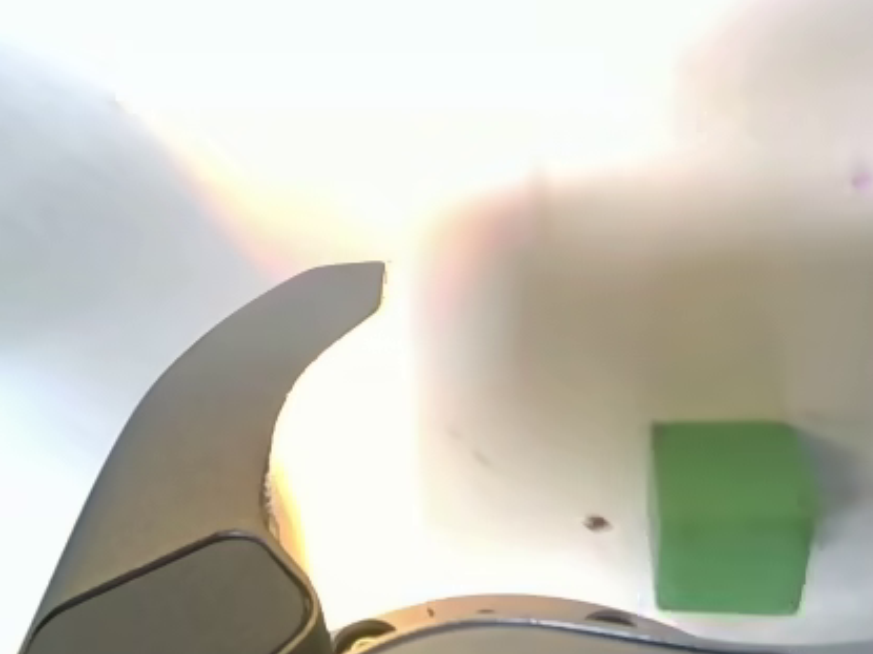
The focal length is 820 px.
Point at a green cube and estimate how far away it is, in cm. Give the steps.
Pixel: (735, 518)
Edges: (651, 518), (817, 518)
Size in pixels = 817 - 651 = 166 px
Physical size ≈ 4.1 cm
Depth = focal length × physical size / size in pixels = 820 × 4.1 / 166 = 20.3 cm
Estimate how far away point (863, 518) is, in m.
0.255
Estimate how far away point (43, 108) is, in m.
0.228
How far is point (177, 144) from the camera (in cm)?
22.6
